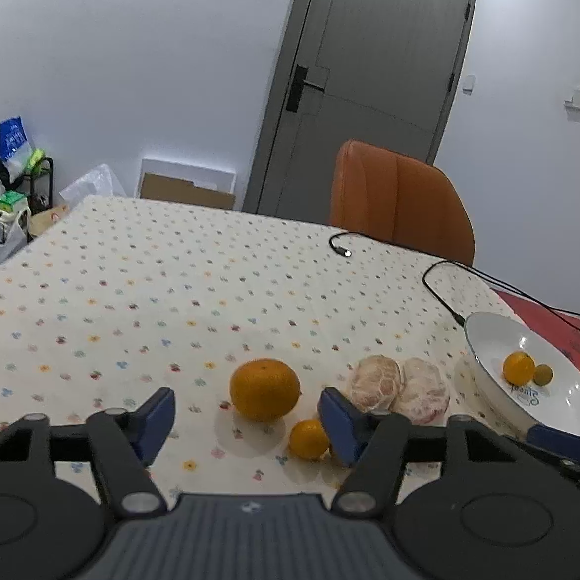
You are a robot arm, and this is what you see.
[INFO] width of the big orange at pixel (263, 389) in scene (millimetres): 44
